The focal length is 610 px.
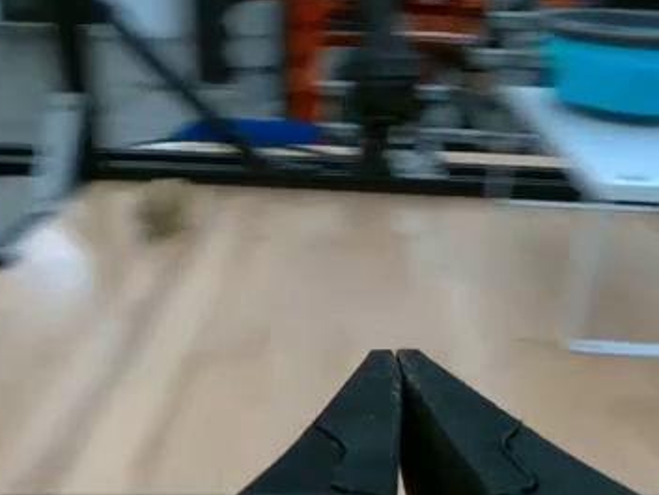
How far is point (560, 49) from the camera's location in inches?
21.39

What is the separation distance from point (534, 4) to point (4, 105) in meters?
2.983

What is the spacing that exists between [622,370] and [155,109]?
3.546 m

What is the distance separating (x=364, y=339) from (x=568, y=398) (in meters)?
0.152

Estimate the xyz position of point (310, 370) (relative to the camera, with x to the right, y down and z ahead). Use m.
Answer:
(-0.013, 0.089, 0.429)

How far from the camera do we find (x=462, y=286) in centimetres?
54.3

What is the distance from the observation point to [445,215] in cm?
68.8

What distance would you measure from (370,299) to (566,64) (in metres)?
0.276

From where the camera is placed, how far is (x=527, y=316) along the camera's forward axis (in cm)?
50.0

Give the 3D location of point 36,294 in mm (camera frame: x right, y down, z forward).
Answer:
(-251, 40, 515)

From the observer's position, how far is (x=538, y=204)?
72.9 cm

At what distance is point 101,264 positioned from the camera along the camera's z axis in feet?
1.859

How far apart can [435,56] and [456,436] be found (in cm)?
242.8

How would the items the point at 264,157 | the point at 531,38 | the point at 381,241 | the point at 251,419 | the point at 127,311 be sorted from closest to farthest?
the point at 251,419, the point at 127,311, the point at 381,241, the point at 264,157, the point at 531,38

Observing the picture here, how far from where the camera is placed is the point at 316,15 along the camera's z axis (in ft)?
8.447

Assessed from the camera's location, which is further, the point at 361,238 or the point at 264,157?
the point at 264,157

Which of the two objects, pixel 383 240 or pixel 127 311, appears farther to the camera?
pixel 383 240

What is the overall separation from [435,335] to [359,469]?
0.423 metres

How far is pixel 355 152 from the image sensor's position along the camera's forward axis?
0.756 meters

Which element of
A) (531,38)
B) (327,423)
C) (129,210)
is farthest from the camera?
(531,38)

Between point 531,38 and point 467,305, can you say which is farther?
point 531,38

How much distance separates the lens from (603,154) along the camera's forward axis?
1.478 feet

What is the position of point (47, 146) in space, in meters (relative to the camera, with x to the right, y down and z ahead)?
(-0.326, -0.116, 0.700)
